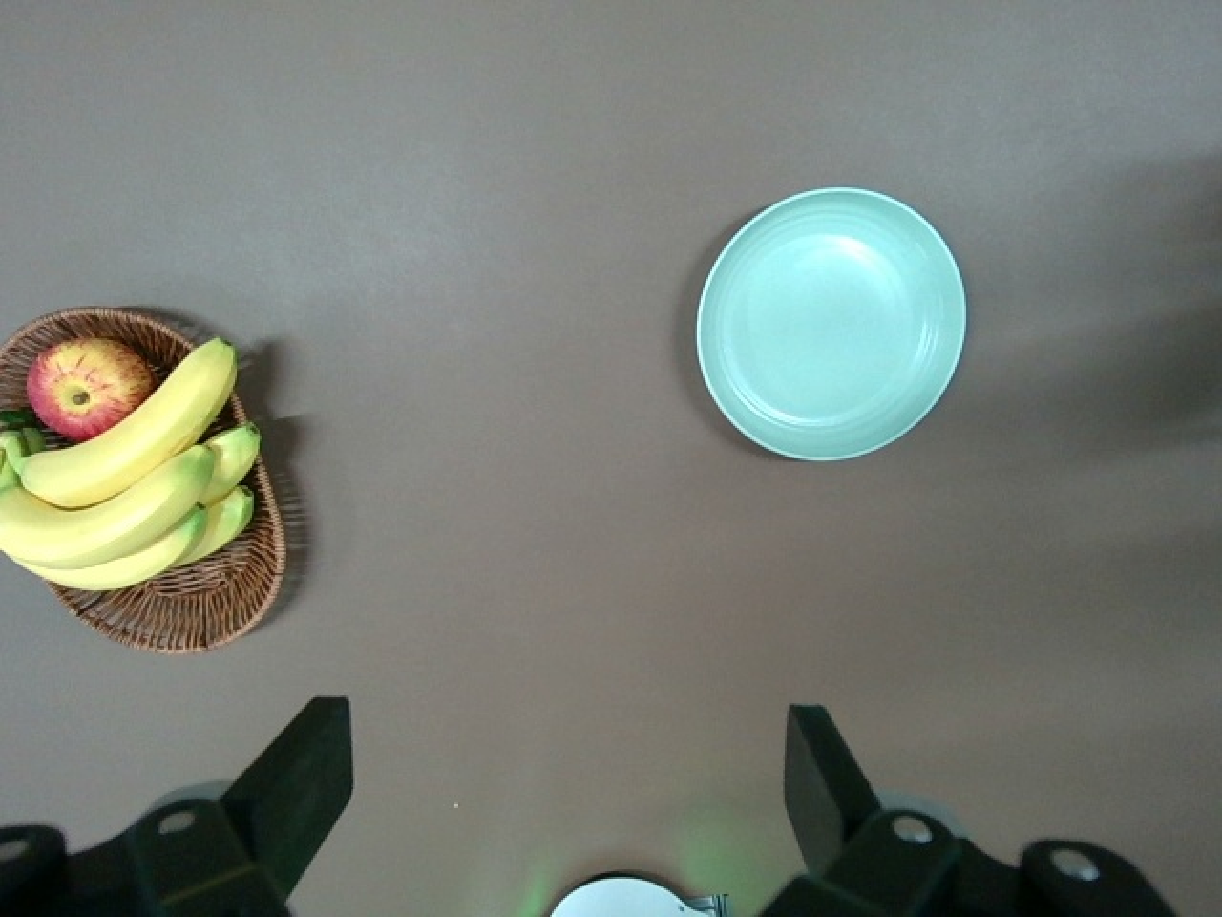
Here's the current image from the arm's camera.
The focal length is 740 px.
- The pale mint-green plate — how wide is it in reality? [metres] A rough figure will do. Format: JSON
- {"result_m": 0.20}
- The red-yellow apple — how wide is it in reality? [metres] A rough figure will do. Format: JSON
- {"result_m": 0.08}
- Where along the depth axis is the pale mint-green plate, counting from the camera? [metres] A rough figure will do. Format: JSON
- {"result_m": 0.56}
